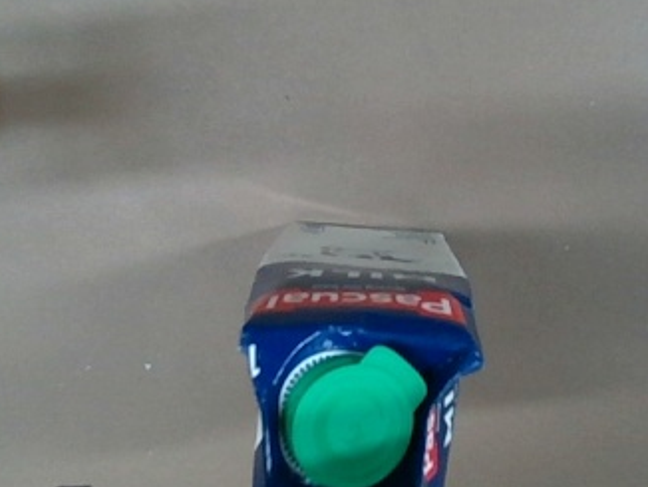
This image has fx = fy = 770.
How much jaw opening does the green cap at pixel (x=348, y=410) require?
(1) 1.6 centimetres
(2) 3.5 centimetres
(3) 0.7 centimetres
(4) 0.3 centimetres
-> (2)
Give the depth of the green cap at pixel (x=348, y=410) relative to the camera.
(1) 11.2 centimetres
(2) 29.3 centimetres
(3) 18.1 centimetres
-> (3)
